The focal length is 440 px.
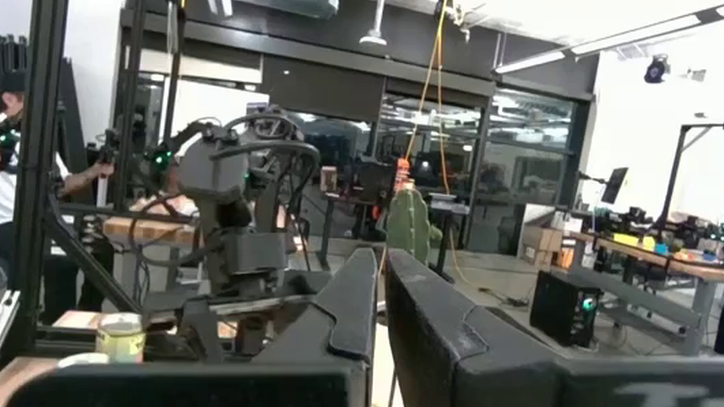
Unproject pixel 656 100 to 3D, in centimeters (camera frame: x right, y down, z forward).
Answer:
(309.6, -108.9, 474.2)

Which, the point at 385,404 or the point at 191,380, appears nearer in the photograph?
the point at 191,380

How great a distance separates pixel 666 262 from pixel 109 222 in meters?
3.307

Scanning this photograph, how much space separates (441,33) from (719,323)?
366.7cm

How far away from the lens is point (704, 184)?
366.3 centimetres

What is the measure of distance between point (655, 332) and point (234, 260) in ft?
12.435

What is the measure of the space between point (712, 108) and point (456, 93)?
238.8 cm

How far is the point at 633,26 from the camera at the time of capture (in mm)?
3485

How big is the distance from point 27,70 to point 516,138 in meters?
5.243

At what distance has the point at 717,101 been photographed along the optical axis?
4.164m

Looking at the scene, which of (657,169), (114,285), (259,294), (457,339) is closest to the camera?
(457,339)

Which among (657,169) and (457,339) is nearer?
(457,339)

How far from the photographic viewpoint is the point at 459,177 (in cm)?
524.9

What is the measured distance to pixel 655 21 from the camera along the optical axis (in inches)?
127.71

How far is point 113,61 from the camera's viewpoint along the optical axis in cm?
365.7

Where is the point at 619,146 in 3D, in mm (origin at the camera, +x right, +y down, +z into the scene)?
(2872, -638, 5030)

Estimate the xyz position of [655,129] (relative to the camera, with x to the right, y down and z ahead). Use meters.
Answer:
(3.034, -0.762, 4.673)

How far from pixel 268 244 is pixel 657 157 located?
16.668 feet

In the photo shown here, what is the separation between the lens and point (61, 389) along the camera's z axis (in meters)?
0.034

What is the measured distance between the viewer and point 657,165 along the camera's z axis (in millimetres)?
4403

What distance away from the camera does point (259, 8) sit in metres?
4.620

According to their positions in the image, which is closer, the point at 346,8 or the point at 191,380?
the point at 191,380

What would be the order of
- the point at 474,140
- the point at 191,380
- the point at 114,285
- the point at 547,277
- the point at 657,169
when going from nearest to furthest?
1. the point at 191,380
2. the point at 114,285
3. the point at 547,277
4. the point at 657,169
5. the point at 474,140
